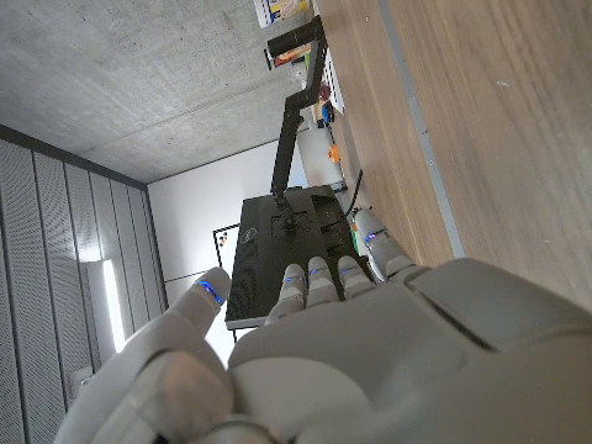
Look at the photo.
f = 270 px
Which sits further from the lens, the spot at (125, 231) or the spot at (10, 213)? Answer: the spot at (125, 231)
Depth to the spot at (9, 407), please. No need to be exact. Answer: around 95 cm
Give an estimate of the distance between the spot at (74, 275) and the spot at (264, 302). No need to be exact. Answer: around 143 cm
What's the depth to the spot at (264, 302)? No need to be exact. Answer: around 62 cm
